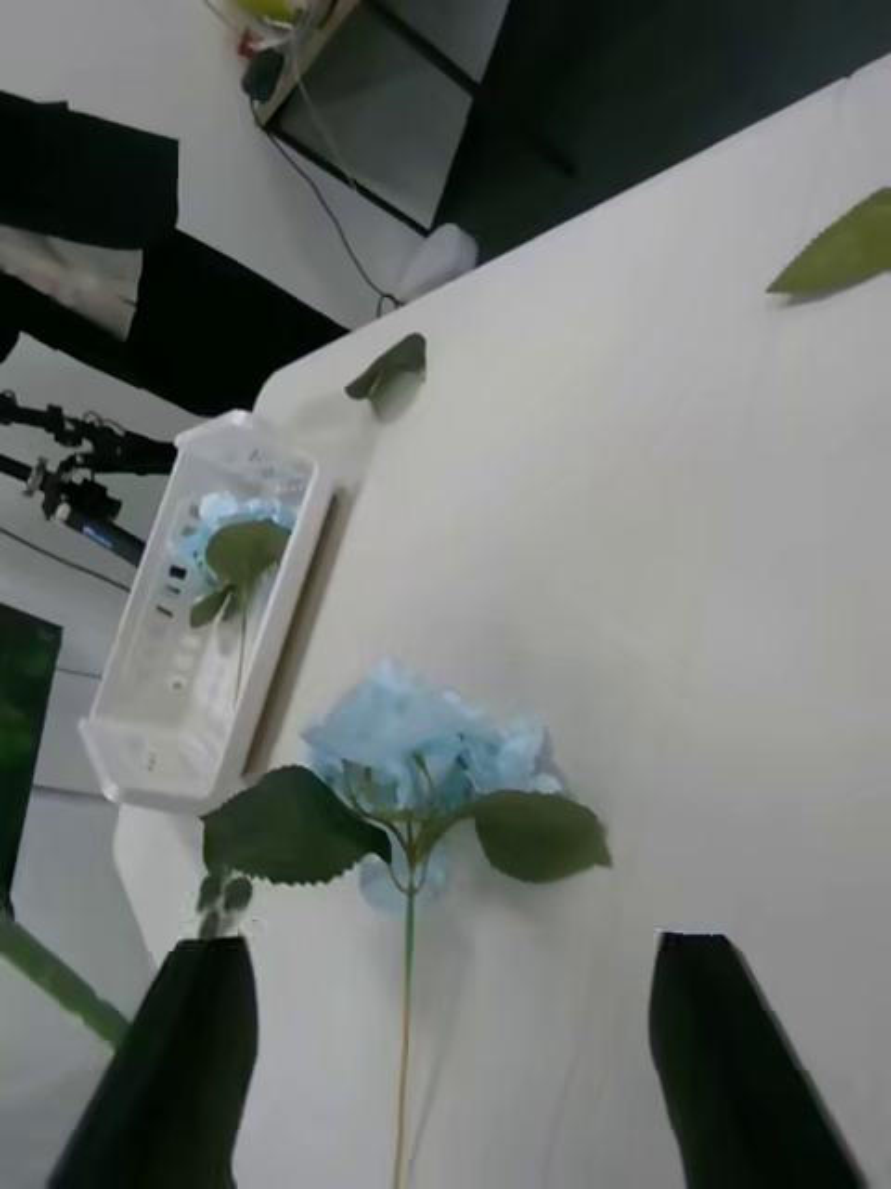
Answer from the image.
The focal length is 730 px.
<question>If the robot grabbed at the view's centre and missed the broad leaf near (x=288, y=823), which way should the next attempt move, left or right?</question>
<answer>Left</answer>
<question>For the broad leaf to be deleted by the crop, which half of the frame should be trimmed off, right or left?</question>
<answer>Left</answer>
